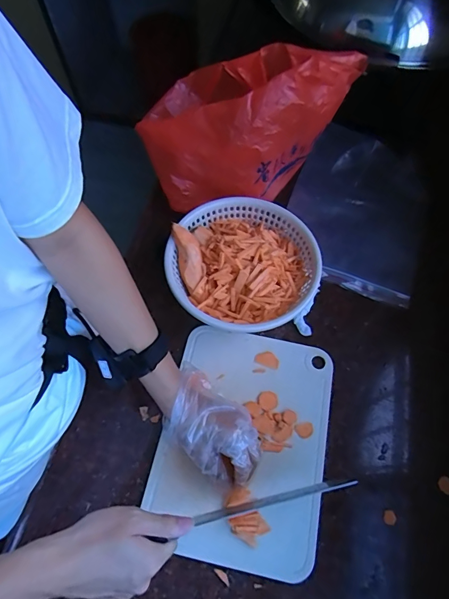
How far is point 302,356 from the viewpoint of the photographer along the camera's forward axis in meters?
0.547

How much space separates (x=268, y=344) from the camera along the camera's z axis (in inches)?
21.88

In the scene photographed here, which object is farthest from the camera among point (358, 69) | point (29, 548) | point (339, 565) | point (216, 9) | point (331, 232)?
point (216, 9)

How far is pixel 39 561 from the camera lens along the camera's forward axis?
1.026ft

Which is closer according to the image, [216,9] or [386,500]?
[386,500]

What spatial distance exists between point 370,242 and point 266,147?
24.9cm

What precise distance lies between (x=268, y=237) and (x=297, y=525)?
387 millimetres

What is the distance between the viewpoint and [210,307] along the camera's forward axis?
538 millimetres

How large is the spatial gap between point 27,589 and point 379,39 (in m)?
0.868

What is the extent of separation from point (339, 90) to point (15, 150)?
17.48 inches

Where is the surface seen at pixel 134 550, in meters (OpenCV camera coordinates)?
(-0.083, 0.231, 0.340)

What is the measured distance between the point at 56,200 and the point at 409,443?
1.686ft

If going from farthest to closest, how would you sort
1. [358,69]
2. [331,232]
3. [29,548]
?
[331,232] → [358,69] → [29,548]

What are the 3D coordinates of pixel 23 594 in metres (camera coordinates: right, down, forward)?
(-0.165, 0.242, 0.303)

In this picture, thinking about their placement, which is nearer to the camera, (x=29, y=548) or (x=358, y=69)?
(x=29, y=548)

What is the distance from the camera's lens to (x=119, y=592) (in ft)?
1.111

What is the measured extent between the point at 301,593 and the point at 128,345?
349 mm

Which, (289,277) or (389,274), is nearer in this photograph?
(289,277)

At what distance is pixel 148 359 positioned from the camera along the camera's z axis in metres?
0.403

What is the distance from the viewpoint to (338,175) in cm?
71.8

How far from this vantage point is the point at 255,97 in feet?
1.713

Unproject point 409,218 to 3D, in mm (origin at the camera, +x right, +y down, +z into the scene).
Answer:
(335, -146, 667)

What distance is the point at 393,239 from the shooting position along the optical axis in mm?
646
